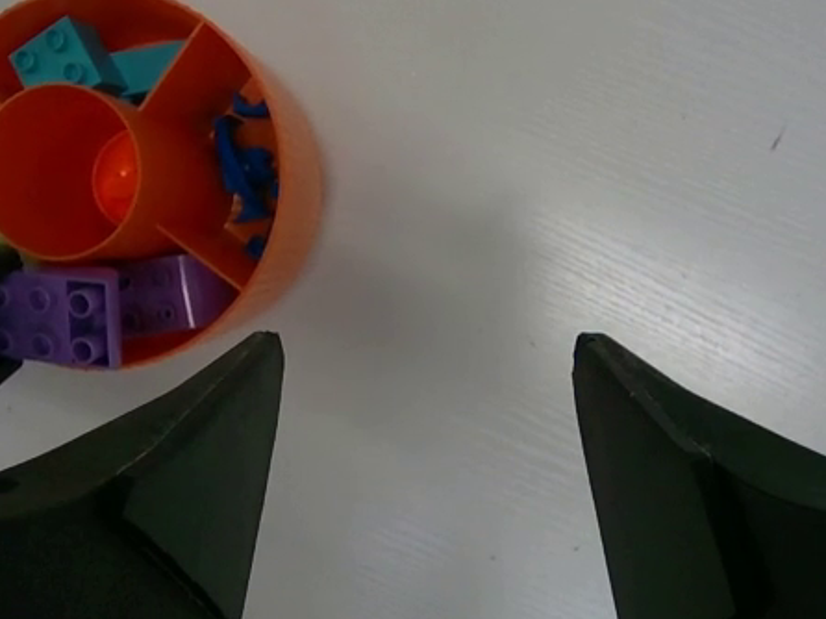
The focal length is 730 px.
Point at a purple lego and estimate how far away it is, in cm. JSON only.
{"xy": [52, 315], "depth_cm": 24.7}
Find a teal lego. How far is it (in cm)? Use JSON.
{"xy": [65, 52], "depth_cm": 28.1}
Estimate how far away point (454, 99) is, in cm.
35.9
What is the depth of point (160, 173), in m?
0.266
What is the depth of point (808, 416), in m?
0.347
